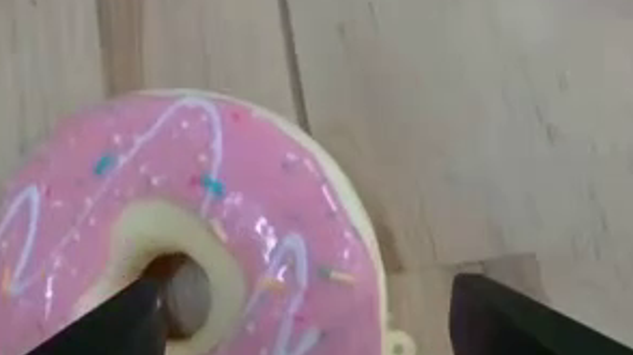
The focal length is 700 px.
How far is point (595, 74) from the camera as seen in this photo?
151mm

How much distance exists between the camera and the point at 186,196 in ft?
0.427

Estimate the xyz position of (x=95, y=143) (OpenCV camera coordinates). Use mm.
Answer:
(-43, -7, 132)

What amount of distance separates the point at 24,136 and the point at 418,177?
3.68 inches

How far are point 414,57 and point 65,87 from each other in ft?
0.270

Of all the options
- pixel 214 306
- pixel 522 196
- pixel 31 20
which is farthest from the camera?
pixel 31 20

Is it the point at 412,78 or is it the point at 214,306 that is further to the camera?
the point at 412,78

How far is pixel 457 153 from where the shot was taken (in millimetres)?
152

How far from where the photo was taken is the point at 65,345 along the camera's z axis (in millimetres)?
78

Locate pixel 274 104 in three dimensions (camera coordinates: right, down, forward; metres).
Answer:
(-0.010, -0.017, 0.158)

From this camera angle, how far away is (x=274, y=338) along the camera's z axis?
0.123 metres

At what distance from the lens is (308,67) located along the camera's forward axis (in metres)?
0.159

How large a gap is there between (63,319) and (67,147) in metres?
0.033

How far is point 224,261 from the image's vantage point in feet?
0.419

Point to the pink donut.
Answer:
(186, 302)

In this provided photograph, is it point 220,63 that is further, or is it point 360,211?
point 220,63

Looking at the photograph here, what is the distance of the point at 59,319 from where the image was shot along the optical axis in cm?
12.9

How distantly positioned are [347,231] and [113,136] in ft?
0.158
